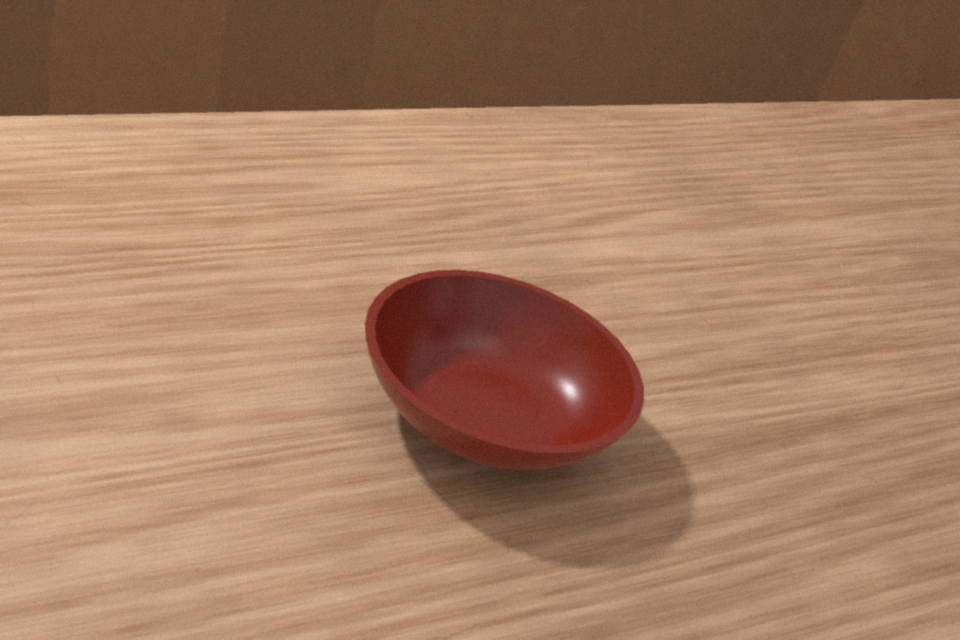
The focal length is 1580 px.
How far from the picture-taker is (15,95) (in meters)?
0.715

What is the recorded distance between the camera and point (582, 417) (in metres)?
0.473

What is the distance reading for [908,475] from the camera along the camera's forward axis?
51.1 cm

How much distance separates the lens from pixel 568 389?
0.483m

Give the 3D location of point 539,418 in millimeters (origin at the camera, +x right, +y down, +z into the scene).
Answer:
(18, 29, 473)

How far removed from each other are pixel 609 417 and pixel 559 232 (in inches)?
4.93

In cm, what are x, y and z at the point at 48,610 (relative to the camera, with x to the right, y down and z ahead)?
(-10.0, 6.7, 36.6)

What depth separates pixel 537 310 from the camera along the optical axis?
1.617ft

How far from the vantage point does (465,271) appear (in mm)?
490

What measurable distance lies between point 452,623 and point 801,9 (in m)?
0.634

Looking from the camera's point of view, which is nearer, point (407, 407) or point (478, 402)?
point (407, 407)

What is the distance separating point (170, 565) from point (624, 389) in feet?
0.488

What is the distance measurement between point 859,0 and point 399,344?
1.932ft

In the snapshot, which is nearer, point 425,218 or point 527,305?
point 527,305

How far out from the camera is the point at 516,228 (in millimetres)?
568

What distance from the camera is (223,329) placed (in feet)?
1.544

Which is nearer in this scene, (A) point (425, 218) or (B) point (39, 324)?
(B) point (39, 324)
